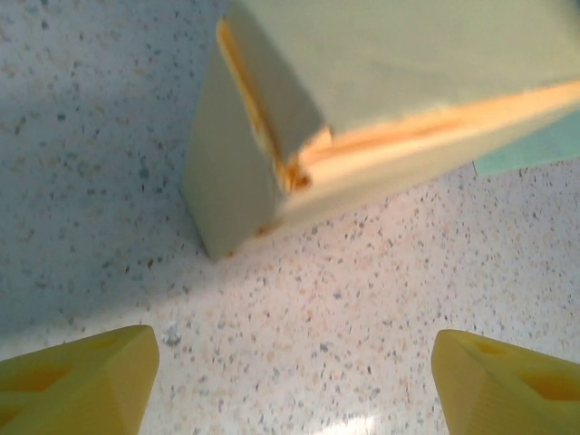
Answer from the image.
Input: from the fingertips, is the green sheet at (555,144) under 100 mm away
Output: no
